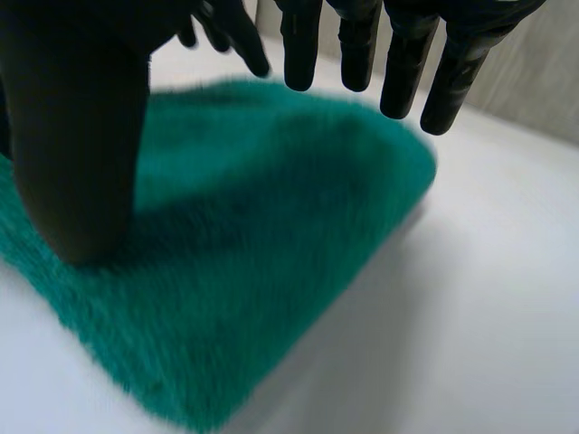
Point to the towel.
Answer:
(263, 235)

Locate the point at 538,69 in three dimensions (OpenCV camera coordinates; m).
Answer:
(0.369, -0.212, 0.516)

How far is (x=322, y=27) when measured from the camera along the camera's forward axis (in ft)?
2.450

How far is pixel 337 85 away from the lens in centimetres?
56.5

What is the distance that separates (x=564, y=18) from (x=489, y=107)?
0.139m

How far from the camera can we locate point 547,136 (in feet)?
1.731

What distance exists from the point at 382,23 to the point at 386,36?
2.7cm

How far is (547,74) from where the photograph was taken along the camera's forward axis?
510mm

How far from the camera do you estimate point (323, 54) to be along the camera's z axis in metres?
0.764

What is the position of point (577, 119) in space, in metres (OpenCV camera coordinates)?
(0.414, -0.134, 0.501)

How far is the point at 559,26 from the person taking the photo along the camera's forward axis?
487mm

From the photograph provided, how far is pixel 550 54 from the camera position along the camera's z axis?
502 mm

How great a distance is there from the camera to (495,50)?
1.791 feet
